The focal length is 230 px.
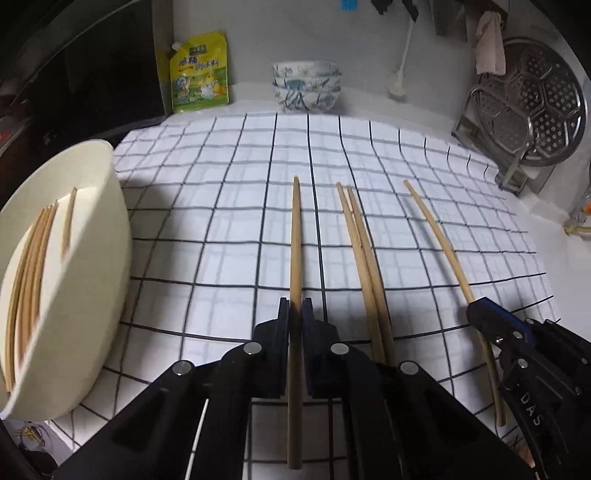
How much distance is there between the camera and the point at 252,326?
13.8 centimetres

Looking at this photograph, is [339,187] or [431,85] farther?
[431,85]

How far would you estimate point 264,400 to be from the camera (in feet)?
0.359

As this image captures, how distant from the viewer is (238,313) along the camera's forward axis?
0.142 metres

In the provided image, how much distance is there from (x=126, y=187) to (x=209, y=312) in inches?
8.03

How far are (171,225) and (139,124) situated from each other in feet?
1.187

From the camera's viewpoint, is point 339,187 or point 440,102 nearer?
point 339,187

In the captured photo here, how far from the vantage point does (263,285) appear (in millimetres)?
157

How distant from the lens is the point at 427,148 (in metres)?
0.292

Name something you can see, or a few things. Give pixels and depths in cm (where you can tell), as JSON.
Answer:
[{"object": "white black-gridded cloth", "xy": [222, 207], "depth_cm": 20.0}, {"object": "cream-coloured round basin", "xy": [92, 295]}]

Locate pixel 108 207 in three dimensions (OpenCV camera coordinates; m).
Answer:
(-0.117, -0.025, 0.105)

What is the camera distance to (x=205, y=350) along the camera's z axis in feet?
0.409

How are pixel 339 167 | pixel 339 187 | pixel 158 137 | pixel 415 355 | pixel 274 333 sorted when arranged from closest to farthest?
pixel 274 333
pixel 415 355
pixel 339 187
pixel 339 167
pixel 158 137

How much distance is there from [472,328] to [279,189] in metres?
0.224

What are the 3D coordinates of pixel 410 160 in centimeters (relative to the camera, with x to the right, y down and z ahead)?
(16.9, -12.9, 28.5)

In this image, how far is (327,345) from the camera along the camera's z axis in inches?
3.21

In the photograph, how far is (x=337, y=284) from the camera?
0.161 meters

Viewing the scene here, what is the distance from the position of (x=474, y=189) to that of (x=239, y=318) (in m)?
0.372
